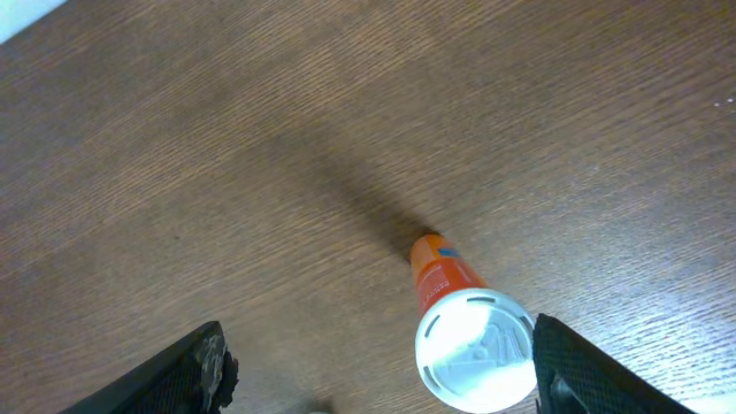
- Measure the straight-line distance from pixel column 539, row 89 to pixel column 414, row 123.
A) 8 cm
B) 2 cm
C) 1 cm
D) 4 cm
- A)
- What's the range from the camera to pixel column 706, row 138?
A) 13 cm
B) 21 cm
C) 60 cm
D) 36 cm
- B)
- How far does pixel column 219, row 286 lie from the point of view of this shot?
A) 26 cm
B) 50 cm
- A)
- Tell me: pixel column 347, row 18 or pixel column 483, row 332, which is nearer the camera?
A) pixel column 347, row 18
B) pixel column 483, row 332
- B)
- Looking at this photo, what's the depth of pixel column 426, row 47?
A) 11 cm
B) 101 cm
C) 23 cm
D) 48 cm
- C)
